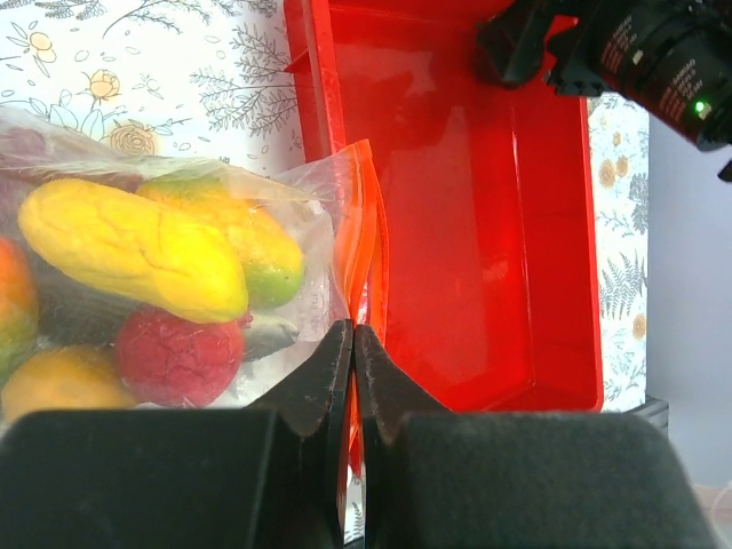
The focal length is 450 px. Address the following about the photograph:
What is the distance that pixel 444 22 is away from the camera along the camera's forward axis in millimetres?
426

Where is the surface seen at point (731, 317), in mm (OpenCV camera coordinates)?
(533, 55, 630)

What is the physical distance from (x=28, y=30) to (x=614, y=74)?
371 mm

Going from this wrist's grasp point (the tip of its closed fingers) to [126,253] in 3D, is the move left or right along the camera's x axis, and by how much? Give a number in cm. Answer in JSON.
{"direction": "left", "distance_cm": 10.1}

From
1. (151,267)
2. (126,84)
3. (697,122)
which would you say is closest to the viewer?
(151,267)

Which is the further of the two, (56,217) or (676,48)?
(676,48)

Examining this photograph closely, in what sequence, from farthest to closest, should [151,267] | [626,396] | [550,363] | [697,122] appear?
[626,396]
[550,363]
[697,122]
[151,267]

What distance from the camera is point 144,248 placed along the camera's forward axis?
0.651 feet

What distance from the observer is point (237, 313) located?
210 millimetres

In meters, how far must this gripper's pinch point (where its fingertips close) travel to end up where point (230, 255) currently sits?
0.089

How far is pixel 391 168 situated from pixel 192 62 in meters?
0.181

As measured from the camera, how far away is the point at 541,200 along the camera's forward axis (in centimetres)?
47.8

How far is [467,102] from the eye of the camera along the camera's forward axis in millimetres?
448

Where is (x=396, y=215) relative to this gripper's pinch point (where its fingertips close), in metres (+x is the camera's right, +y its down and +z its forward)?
(0.037, -0.075, 0.260)

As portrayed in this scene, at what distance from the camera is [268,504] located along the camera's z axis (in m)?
0.033

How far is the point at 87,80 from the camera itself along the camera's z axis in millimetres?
282

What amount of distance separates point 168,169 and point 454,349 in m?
0.319

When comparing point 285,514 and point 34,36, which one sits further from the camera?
point 34,36

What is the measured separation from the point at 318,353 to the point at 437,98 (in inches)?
14.99

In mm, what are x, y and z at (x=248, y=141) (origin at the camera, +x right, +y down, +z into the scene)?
(-82, -104, 339)

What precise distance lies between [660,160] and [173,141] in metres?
0.700

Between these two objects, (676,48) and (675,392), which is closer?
(676,48)

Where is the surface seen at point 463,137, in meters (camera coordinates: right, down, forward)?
(0.107, -0.141, 0.448)

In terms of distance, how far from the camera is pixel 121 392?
0.221 meters

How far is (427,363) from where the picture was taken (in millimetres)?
440

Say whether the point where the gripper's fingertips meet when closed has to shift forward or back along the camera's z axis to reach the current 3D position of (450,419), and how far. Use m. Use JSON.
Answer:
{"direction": "back", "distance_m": 0.117}

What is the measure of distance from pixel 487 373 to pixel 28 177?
43.4cm
